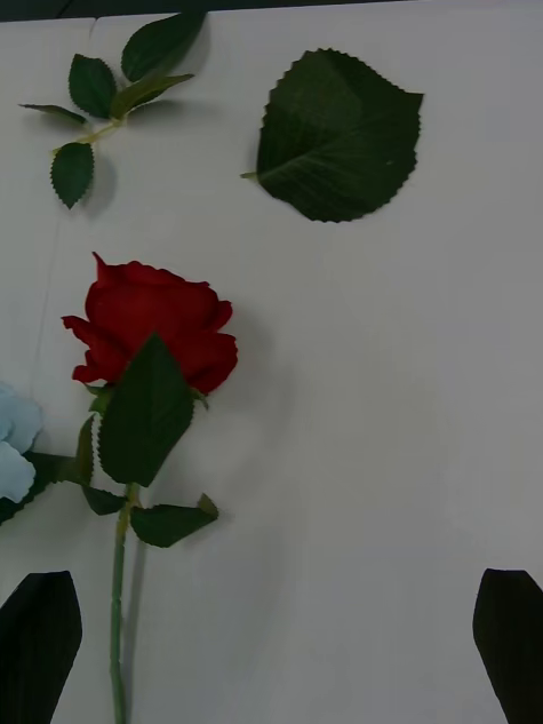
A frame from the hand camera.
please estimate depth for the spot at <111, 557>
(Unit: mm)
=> 255
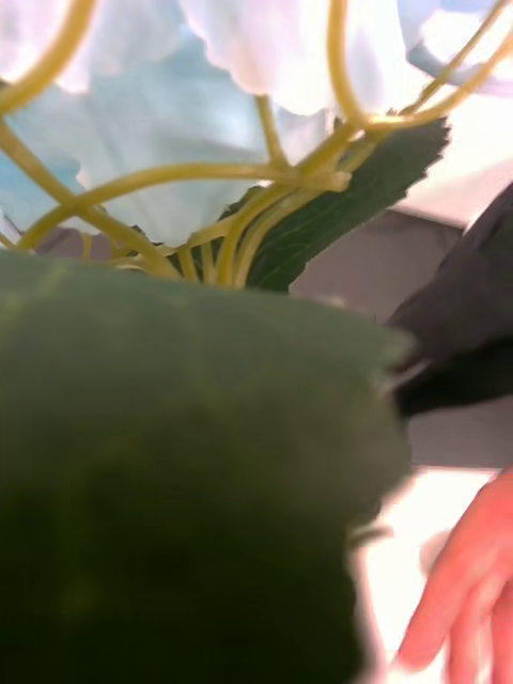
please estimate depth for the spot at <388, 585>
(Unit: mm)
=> 457
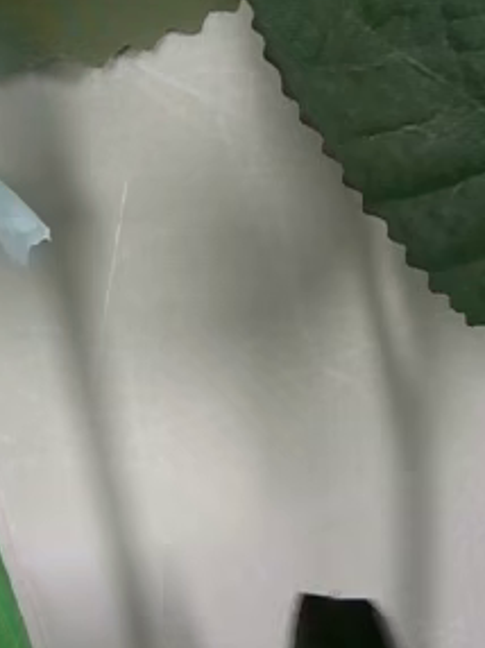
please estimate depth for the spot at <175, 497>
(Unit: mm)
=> 127
